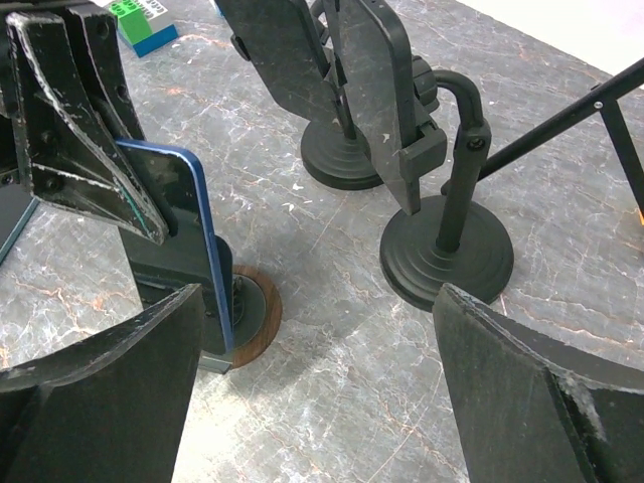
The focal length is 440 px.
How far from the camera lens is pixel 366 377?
1.100 ft

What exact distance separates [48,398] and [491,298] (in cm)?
33.4

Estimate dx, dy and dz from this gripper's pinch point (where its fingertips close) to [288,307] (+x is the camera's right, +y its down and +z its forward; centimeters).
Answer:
(-2.8, 3.9, 22.4)

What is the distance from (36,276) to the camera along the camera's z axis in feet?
1.375

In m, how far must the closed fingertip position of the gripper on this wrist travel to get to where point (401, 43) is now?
0.097

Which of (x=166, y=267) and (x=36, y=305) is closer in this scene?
(x=166, y=267)

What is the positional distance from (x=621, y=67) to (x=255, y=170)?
0.421 meters

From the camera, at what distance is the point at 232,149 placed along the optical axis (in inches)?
18.80

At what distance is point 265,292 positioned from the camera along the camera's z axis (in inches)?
14.92

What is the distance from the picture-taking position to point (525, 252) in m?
0.376

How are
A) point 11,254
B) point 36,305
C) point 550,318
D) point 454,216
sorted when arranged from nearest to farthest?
1. point 454,216
2. point 550,318
3. point 36,305
4. point 11,254

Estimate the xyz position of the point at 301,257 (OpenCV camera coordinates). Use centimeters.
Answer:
(-1.9, 1.4, 39.7)

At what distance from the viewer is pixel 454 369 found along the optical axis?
126mm

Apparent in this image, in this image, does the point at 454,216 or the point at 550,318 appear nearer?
the point at 454,216

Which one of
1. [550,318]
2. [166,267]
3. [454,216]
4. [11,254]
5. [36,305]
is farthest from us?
[11,254]

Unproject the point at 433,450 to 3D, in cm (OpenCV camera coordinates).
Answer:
(7.8, 14.7, 30.4)

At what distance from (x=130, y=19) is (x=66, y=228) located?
0.288 meters

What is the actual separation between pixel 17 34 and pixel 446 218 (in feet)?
0.894

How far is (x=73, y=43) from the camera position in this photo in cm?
22.1

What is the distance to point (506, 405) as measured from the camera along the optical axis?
0.297 ft

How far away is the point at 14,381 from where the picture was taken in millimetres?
68

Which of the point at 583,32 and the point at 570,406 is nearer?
the point at 570,406

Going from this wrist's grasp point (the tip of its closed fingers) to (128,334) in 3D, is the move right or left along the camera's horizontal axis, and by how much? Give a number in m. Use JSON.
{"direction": "left", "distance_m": 0.043}

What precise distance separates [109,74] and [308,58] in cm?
11.7

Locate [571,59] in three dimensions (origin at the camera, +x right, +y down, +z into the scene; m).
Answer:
(0.285, -0.208, 0.494)

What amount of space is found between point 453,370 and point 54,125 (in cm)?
23.0

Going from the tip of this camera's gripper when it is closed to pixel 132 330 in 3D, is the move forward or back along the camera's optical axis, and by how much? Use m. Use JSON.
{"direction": "back", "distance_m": 0.050}
